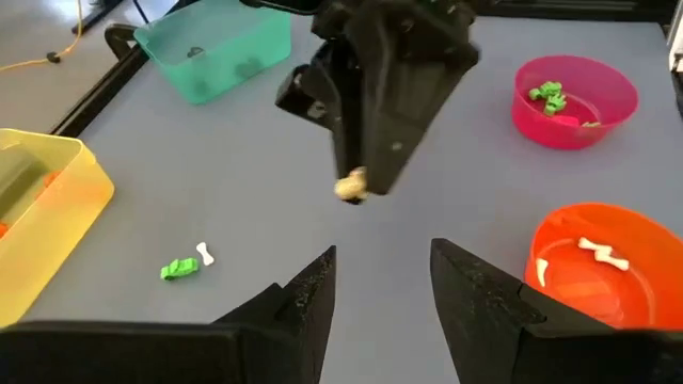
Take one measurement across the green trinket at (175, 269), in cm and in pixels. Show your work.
Real size ≈ 3.6 cm
Edge pixels: (160, 273), (199, 263)
Apparent size = √((199 − 160)² + (273 − 263)²) = 40 px
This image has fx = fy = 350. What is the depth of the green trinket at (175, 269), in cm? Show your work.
Depth = focal length × real size ÷ apparent size = 350 × 3.6 ÷ 40 = 31.5 cm
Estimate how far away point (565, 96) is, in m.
0.40
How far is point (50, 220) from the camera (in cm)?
32.1
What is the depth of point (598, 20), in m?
0.50
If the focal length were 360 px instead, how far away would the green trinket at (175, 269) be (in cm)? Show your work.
Depth = focal length × real size ÷ apparent size = 360 × 3.6 ÷ 40 = 32.4 cm
